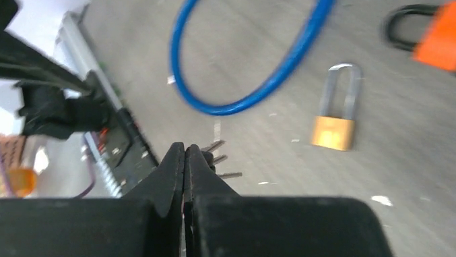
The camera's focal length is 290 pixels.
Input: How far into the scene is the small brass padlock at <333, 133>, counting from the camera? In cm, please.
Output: Close to 24.1cm.
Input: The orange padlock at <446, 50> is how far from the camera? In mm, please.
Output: Roughly 184mm from the viewpoint.
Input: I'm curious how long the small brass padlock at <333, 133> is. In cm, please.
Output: Around 7.3cm, longest side.
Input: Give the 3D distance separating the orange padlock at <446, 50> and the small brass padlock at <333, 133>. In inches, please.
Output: Estimated: 3.6in.
